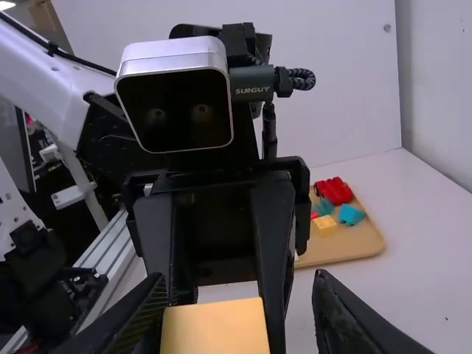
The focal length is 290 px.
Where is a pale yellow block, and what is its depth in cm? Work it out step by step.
Position in the image: (225, 327)
Edges: (163, 325), (265, 325)
Size in the image = 265 - 163 = 102 px
True size: about 3.1 cm
Depth = focal length * true size / size in the image = 290 * 3.1 / 102 = 8.8 cm
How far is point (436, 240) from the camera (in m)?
0.45
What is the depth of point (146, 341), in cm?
8.1
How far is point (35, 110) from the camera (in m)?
0.23
